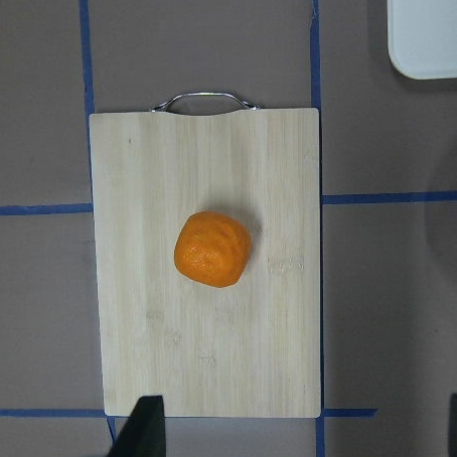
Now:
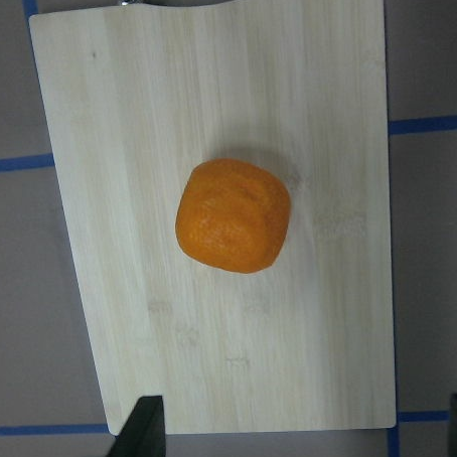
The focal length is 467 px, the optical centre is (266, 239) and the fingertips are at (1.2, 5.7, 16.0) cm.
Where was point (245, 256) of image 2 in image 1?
[218, 272]
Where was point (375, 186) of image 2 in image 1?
[311, 237]
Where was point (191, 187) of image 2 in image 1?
[187, 227]
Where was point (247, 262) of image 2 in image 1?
[219, 277]
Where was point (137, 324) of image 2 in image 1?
[137, 328]
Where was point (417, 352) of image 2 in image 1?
[337, 360]
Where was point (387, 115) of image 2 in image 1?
[319, 191]
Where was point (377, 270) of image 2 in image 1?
[310, 296]
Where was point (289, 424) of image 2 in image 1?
[241, 411]
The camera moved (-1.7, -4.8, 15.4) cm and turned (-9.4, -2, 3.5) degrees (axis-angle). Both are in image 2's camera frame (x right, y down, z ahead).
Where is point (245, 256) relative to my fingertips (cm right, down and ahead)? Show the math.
Match in image 1: (218, 272)
Lens distortion: small
Corrected for the turn = (218, 272) rotated by (9.4, 2, -3.5) degrees = (234, 198)
Parallax in y = 198 - 256 = -58 px
Pixels from centre = 198 - 239 = -41 px
Depth = (focal length × move down - pixels from centre × move ahead) / parallax = (467 × (-4.8) - (-41) × 15.4) / (-58) = (-2241.6 - (-631.4)) / (-58) = -1610.2 / (-58) = 27.8 cm
Right of the camera = (x - centre x) × depth / focal length = (245 - 266) × 27.8 / 467 = -1.3 cm
Down from the camera = (y - centre y) × depth / focal length = (256 - 239) × 27.8 / 467 = 1.0 cm
From the fingertips = (right, down, depth) - fingertips = (-1.3, 1.0, 27.8) - (1.2, 5.7, 16.0) = (-2.5, -4.7, 11.8) cm
Between the fingers? no
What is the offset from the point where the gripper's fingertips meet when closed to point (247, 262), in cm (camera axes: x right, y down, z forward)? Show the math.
Match in image 1: (219, 277)
Lens distortion: small
Corrected for the turn = (219, 277) rotated by (9.4, 2, -3.5) degrees = (236, 203)
Parallax in y = 203 - 262 = -59 px
Pixels from centre = 203 - 239 = -36 px
Depth = (focal length × move down - pixels from centre × move ahead) / parallax = (467 × (-4.8) - (-36) × 15.4) / (-59) = (-2241.6 - (-554.4)) / (-59) = -1687.2 / (-59) = 28.6 cm
Right of the camera = (x - centre x) × depth / focal length = (247 - 266) × 28.6 / 467 = -1.2 cm
Down from the camera = (y - centre y) × depth / focal length = (262 - 239) × 28.6 / 467 = 1.4 cm
From the fingertips = (right, down, depth) - fingertips = (-1.2, 1.4, 28.6) - (1.2, 5.7, 16.0) = (-2.4, -4.3, 12.6) cm
Between the fingers? no
